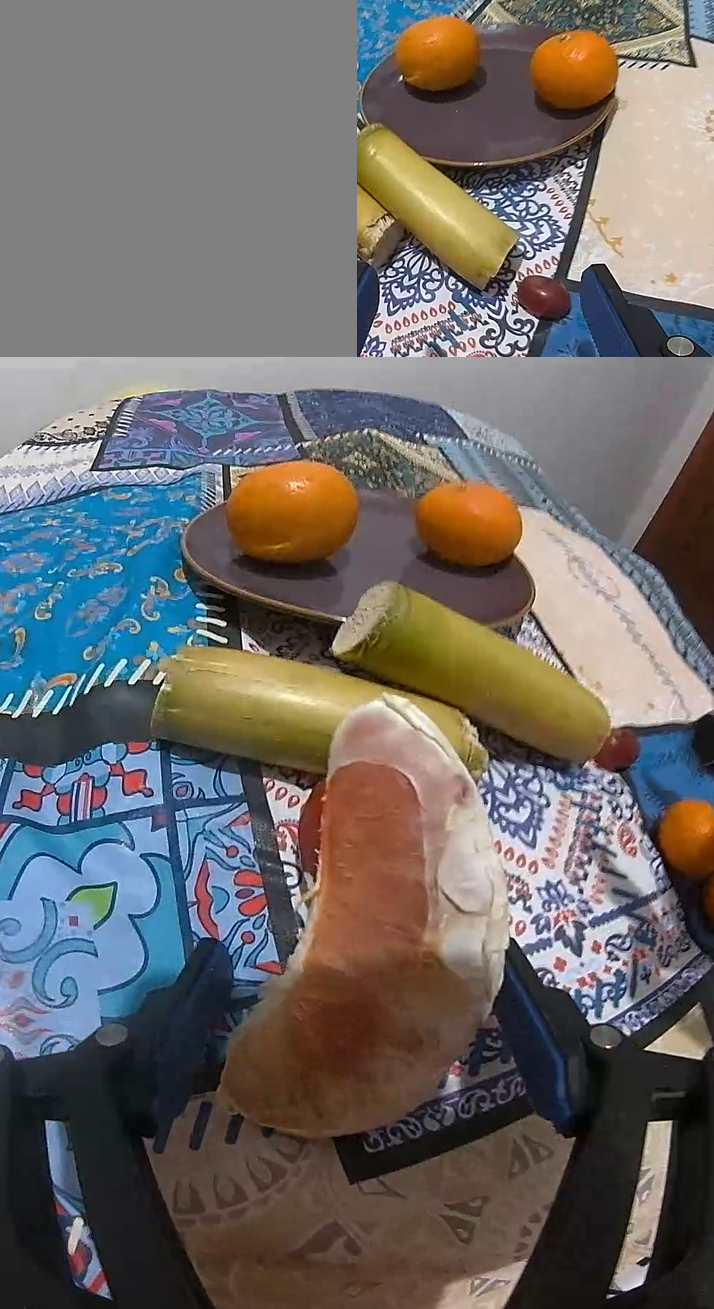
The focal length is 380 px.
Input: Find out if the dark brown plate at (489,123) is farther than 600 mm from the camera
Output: No
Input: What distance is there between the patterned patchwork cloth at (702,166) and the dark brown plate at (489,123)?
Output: 156 mm
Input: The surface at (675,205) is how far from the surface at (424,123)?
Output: 183 mm
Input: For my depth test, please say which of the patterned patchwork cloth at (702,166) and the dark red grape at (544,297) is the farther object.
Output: The patterned patchwork cloth
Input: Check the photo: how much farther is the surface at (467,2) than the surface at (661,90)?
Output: 108 mm
